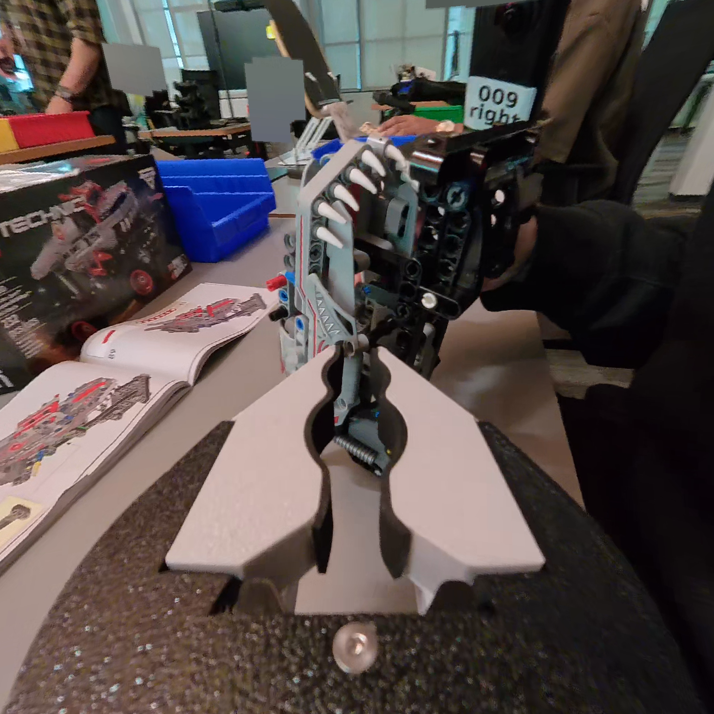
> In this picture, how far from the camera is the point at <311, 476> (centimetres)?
7.9
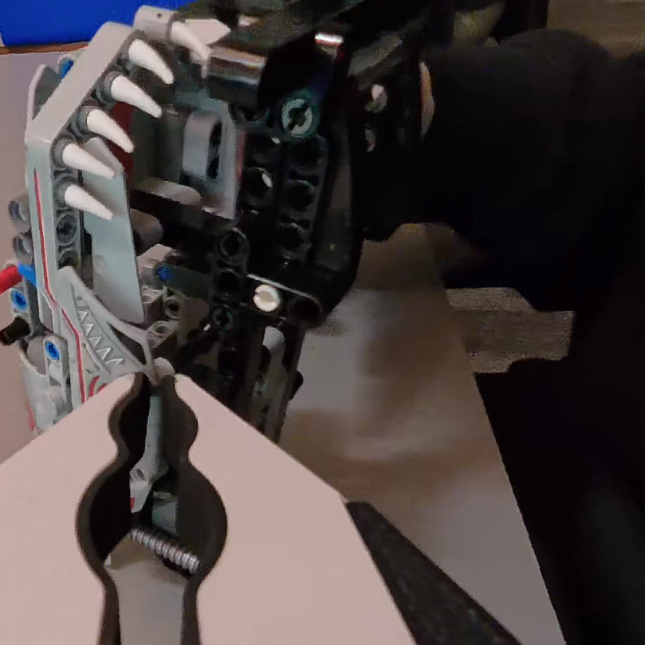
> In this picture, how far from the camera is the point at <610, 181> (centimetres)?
34.8
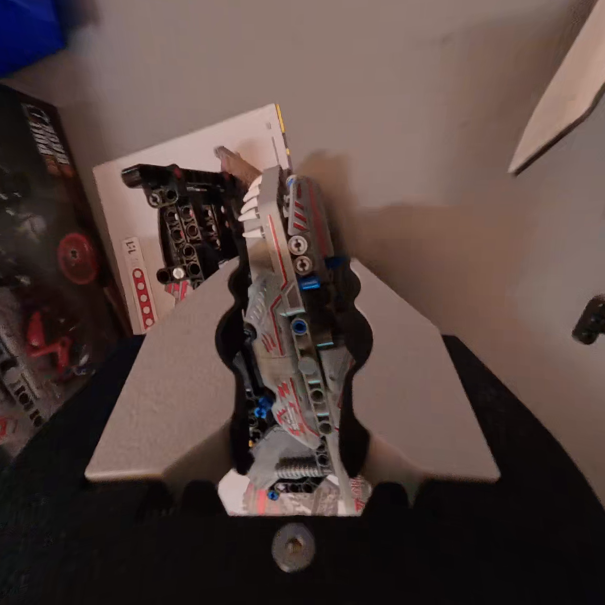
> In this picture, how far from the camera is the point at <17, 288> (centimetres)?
17.4
